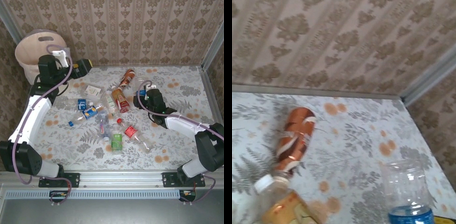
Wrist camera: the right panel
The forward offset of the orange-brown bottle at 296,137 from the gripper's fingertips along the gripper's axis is 32.2 centimeters.
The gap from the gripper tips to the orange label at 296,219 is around 32.0 centimeters.
